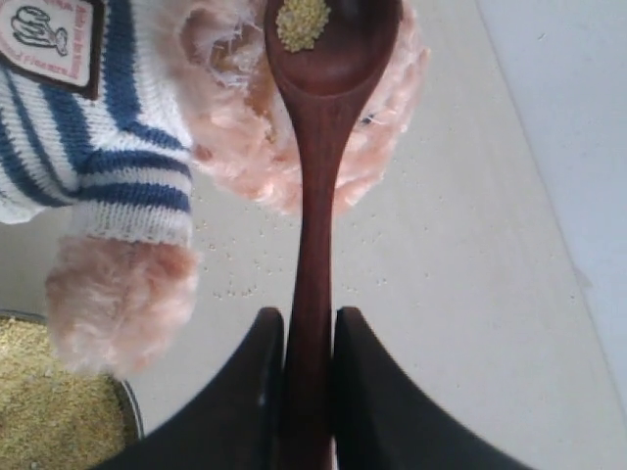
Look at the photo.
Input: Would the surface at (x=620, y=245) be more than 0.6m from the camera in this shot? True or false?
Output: False.
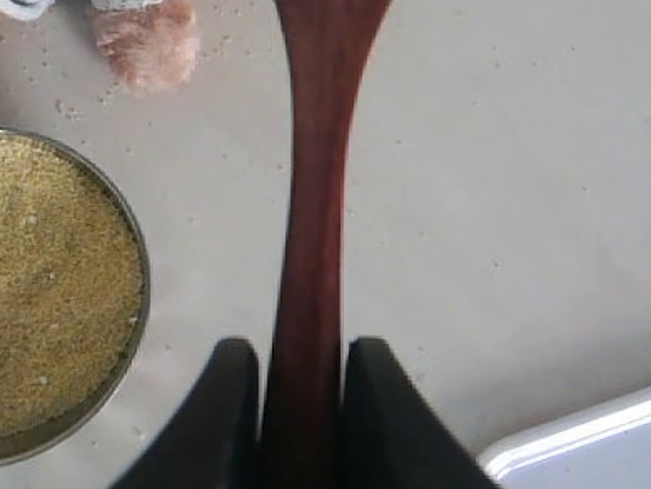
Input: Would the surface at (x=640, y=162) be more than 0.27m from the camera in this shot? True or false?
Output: True.
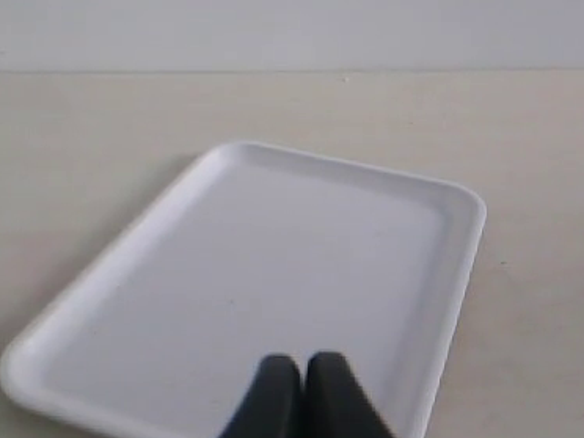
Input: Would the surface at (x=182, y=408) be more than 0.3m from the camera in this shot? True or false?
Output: True.
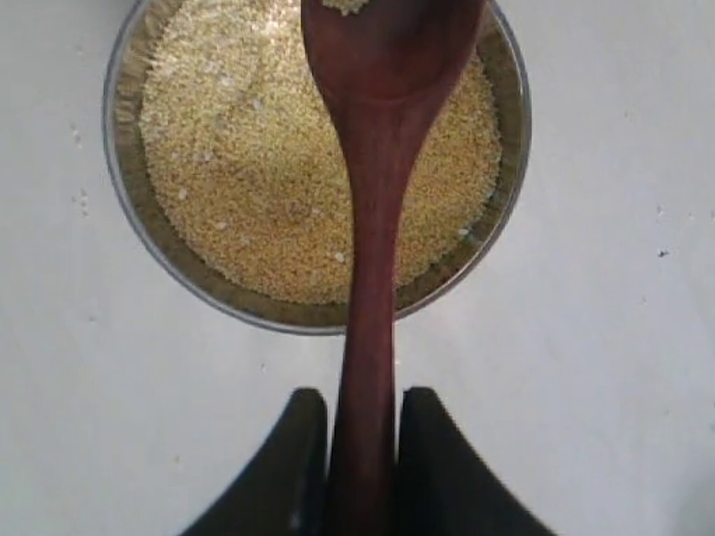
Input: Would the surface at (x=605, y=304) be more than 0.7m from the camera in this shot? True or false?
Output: False.
